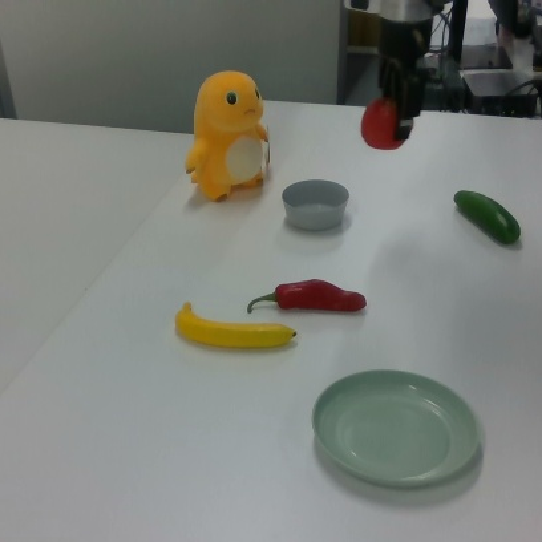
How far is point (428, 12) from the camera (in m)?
1.114
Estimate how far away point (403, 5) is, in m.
1.107
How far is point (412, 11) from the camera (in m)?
1.108
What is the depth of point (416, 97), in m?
1.160
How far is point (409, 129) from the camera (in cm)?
121.2
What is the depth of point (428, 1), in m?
1.009
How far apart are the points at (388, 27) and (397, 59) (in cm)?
4.6
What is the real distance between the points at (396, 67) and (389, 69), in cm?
1.9
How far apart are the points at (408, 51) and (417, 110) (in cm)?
8.5
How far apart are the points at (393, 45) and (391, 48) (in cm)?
0.6
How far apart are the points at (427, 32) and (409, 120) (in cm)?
12.5
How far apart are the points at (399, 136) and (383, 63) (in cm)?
12.2
